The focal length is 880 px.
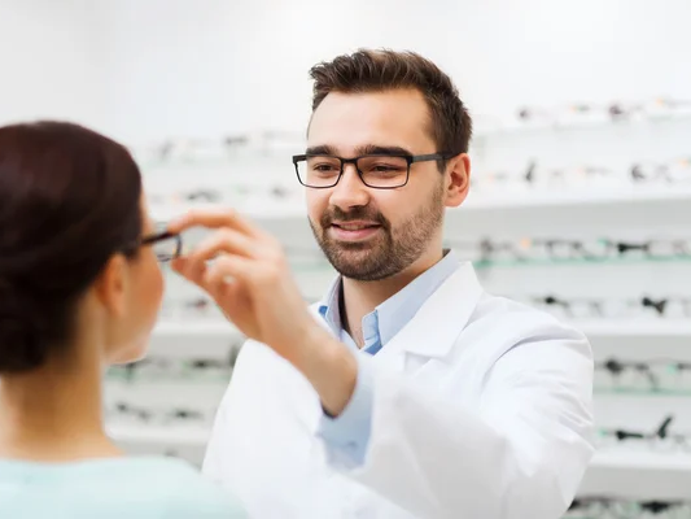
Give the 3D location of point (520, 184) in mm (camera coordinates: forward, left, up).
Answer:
(2817, -562, 239)

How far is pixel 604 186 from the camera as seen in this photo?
2.72 meters

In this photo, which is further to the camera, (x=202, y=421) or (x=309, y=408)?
(x=202, y=421)

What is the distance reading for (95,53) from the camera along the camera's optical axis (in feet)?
11.3

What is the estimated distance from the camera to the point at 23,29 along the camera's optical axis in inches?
123

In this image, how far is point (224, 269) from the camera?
2.47 ft

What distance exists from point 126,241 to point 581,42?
234 centimetres

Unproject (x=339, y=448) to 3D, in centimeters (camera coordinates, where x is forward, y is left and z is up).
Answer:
(87, 1, -19)

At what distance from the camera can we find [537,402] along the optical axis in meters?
1.04

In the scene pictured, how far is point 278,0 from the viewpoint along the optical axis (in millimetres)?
3227

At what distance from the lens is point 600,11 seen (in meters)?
2.78

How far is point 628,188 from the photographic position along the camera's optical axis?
2518 mm

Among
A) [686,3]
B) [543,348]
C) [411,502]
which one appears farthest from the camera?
[686,3]

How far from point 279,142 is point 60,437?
2475 millimetres

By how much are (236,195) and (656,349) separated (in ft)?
5.01

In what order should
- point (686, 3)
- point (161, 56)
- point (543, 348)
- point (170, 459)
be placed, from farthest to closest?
point (161, 56), point (686, 3), point (543, 348), point (170, 459)

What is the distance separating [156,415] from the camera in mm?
3209

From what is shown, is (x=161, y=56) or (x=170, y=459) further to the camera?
(x=161, y=56)

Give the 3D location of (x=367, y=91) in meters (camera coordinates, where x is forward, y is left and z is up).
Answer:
(1.37, -0.03, 0.26)

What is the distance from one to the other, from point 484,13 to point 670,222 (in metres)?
0.91

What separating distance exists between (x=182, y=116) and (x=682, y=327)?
1.94 m

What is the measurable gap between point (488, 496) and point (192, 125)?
262cm

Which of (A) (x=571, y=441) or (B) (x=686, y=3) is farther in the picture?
(B) (x=686, y=3)
